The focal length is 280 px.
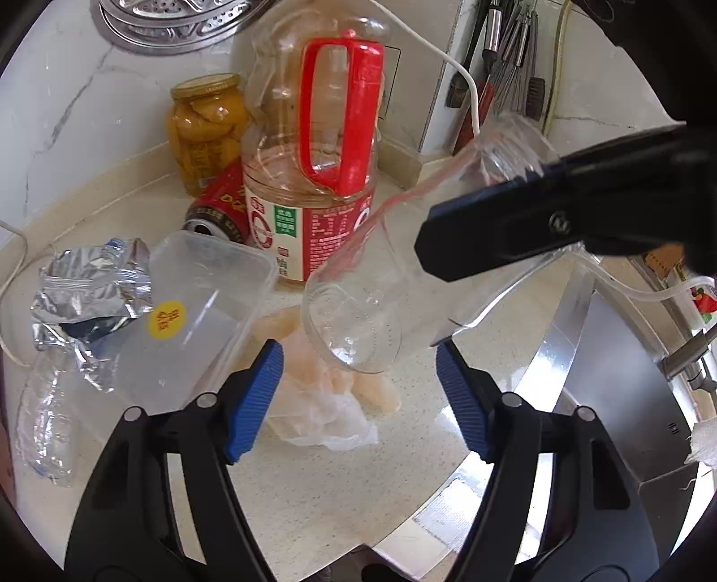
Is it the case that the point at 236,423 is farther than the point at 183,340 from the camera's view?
No

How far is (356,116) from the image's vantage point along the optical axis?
0.419 ft

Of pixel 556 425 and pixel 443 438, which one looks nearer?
pixel 556 425

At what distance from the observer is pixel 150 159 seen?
0.29m

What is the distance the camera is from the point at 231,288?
213 millimetres

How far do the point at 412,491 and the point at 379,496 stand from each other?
0.071ft

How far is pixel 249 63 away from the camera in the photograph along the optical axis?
29.4cm

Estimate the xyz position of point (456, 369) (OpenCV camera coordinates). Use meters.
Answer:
(0.035, 0.033, 0.093)

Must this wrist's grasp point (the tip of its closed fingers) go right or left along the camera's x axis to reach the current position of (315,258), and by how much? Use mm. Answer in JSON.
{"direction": "left", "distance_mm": 33}

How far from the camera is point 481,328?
232mm

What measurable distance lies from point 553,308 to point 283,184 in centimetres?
30.7

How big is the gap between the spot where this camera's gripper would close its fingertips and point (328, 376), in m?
0.06

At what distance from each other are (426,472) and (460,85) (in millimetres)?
386

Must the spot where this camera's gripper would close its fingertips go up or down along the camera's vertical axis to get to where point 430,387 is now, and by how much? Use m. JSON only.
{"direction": "down", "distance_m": 0.045}

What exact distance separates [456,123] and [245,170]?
283 mm

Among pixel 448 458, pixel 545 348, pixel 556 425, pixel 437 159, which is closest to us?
pixel 556 425

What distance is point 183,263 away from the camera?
0.697 feet

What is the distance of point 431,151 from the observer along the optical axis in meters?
0.32

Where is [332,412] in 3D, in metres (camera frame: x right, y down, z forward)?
(-0.018, 0.085, 0.163)

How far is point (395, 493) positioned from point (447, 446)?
50 mm

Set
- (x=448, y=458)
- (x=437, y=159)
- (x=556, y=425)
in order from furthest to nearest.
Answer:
(x=437, y=159) > (x=448, y=458) > (x=556, y=425)

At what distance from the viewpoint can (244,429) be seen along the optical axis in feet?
0.24

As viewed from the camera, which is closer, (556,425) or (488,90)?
(556,425)

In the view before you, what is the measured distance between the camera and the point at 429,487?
14.2 cm

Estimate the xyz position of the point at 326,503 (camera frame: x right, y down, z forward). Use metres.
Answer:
(-0.021, 0.138, 0.129)

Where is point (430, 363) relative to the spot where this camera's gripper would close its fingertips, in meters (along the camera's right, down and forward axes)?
(0.055, 0.030, 0.074)
